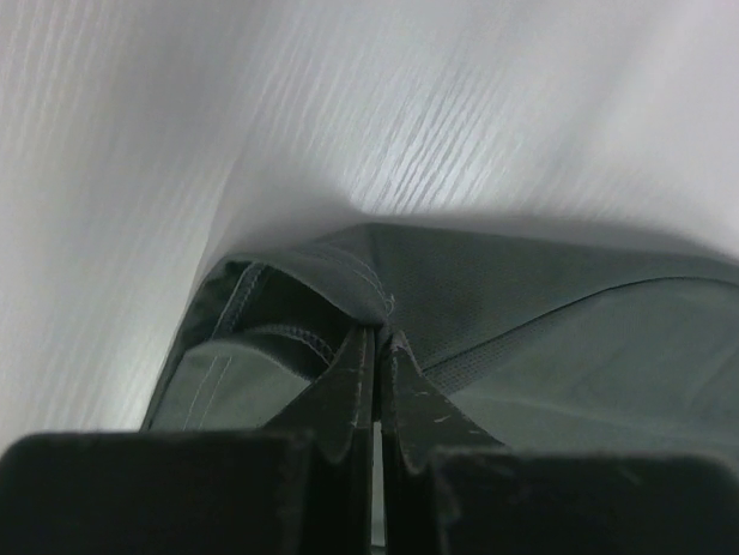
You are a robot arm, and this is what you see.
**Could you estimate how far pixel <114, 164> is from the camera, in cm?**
Maybe 16.0 cm.

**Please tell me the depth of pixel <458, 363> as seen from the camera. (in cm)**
22.1 cm.

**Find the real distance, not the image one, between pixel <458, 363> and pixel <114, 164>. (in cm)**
My estimate is 15.0 cm.

